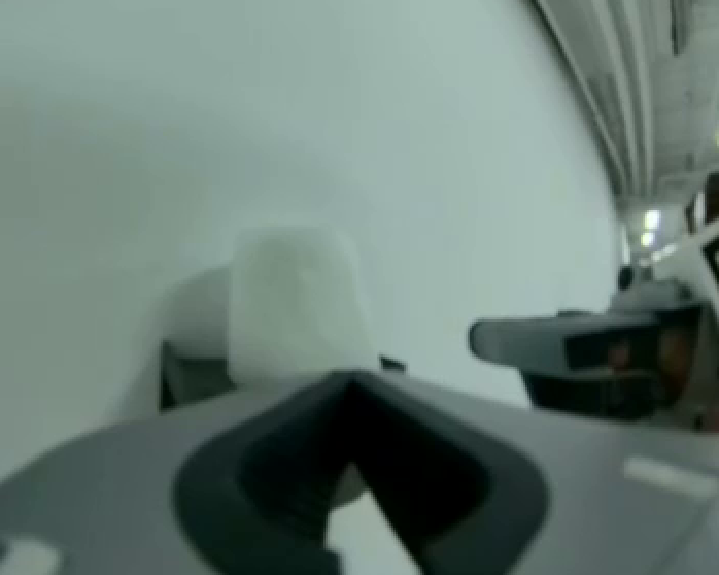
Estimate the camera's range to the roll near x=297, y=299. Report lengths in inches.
7.6

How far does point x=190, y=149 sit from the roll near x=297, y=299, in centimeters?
15.7

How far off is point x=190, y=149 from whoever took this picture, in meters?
0.217

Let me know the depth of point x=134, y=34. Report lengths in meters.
0.163

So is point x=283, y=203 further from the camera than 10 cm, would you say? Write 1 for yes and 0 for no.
1

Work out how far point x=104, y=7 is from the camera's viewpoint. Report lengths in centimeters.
13.9

